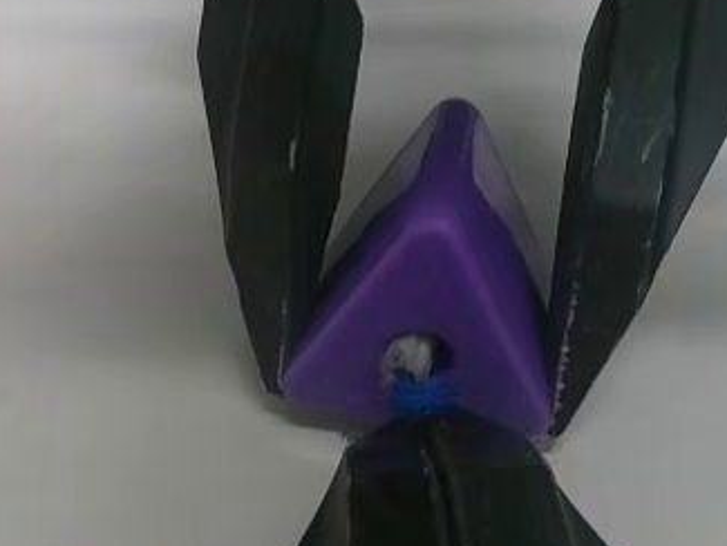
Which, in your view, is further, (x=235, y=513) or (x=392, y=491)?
(x=235, y=513)

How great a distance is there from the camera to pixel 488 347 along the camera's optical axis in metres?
0.096

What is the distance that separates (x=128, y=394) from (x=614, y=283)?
0.198 ft

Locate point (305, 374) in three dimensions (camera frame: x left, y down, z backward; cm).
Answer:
(0.7, 1.2, -10.1)

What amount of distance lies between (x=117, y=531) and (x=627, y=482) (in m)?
0.060

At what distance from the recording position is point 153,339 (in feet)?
0.384

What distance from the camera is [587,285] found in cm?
9.8

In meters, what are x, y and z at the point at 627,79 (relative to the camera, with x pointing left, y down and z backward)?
(-0.028, -0.020, -0.096)

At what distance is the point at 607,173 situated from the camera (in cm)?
9.6

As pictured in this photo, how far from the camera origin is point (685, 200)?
96 mm

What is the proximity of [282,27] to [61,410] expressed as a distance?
0.053 metres

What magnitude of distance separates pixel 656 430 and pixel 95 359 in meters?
0.072

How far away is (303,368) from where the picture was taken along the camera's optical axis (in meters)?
0.101

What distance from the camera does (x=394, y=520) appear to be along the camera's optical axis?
0.227ft

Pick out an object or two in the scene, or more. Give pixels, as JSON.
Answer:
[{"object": "lace", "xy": [414, 397]}]

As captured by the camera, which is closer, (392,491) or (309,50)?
(392,491)

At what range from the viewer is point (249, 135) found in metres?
0.100
